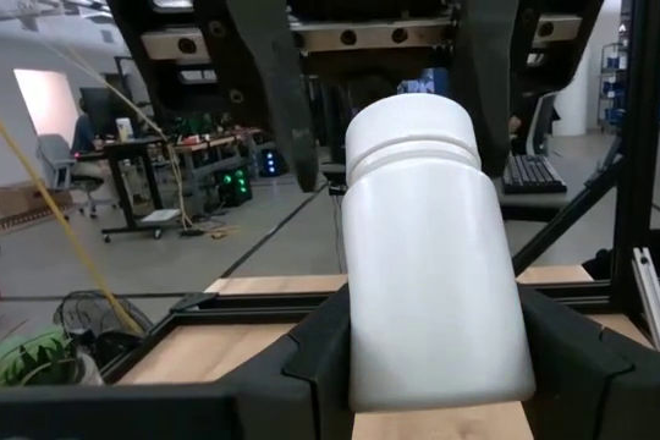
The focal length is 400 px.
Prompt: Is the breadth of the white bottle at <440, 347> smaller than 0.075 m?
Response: yes

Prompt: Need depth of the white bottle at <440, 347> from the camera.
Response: The white bottle at <440, 347> sits about 7.0 cm away.

